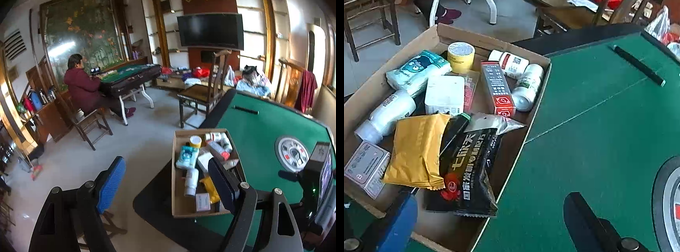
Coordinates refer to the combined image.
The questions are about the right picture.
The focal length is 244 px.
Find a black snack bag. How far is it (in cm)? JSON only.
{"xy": [471, 175], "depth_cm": 21.6}
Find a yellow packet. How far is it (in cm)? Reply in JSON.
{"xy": [418, 155], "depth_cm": 21.6}
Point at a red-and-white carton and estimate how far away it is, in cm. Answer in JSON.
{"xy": [498, 93], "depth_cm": 30.6}
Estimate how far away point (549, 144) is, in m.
0.31
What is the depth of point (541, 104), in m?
0.36
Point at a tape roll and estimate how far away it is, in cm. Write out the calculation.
Pixel: (461, 56)
Opposite edges: (447, 57), (473, 59)
Span in the image = sqrt((473 - 447)**2 + (59 - 57)**2) = 26 px
Real span ~ 3.8 cm
Distance from the camera = focal length * real span / span in the image = 244 * 3.8 / 26 = 35.7 cm
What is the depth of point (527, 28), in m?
2.06
